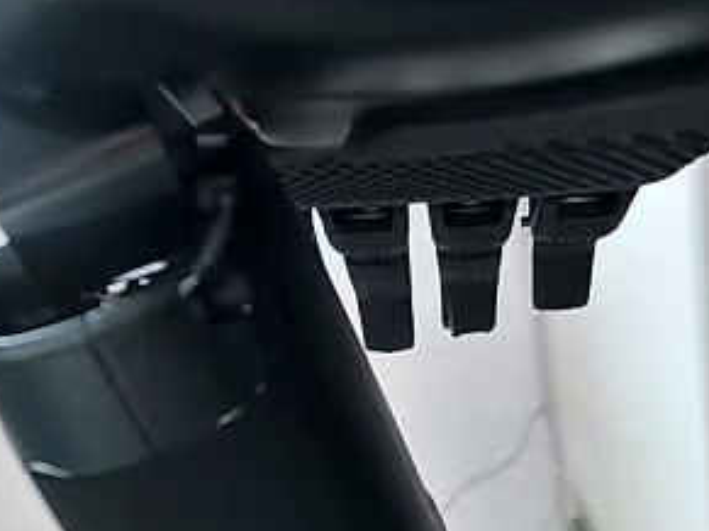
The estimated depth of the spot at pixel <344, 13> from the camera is 2.0 inches.
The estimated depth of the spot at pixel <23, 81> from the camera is 2.2 inches.
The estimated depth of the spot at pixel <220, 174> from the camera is 2.6 inches.
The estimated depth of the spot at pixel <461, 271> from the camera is 6.4 inches.
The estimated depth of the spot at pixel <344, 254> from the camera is 5.9 inches.
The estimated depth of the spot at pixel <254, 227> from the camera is 2.7 inches.
